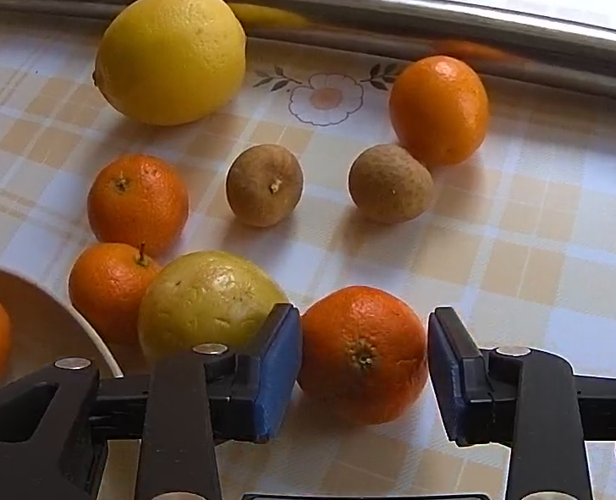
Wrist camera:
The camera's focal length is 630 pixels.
As the crow flies, the surface at (357, 244) to the surface at (46, 436) is 158 millimeters.
For the surface at (46, 436) versus the surface at (523, 112), the deeper object is the surface at (523, 112).
For the surface at (441, 357) versus the surface at (489, 249), closer to the camera is the surface at (441, 357).
The 3D distance between the surface at (489, 249) and the surface at (471, 393) comes to 117 millimeters.
Straight-line distance, the surface at (343, 24) to the surface at (441, 357): 178 millimeters.
Out of the surface at (471, 393) and the surface at (343, 24), closest to the camera is the surface at (471, 393).
In this image, the depth of the surface at (357, 244) is roughly 220 millimeters.
